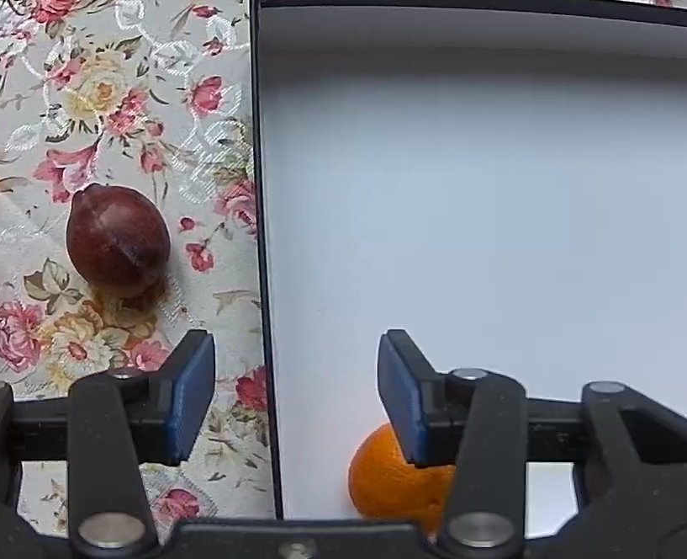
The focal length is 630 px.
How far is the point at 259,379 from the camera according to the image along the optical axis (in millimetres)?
220

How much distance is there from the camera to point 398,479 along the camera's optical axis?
186 millimetres

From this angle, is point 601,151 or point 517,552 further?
point 601,151

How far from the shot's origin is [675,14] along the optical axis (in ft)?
0.746

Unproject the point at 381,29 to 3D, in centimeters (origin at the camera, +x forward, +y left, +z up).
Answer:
(23.1, -1.6, 9.6)

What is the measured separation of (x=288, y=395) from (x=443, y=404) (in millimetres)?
118

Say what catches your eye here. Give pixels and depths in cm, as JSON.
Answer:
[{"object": "floral tablecloth", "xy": [40, 54], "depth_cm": 22.9}]

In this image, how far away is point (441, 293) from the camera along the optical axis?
0.758ft

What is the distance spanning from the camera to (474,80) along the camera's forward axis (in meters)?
0.247

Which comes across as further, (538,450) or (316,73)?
(316,73)

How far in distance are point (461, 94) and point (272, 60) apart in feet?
0.256

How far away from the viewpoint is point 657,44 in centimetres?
25.1

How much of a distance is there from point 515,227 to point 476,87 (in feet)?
0.197

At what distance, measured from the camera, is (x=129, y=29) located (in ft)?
0.774

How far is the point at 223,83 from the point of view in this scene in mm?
237

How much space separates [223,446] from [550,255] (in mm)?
143

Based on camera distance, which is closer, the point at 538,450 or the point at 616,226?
the point at 538,450

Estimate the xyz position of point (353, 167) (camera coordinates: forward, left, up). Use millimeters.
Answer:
(235, -4, 42)
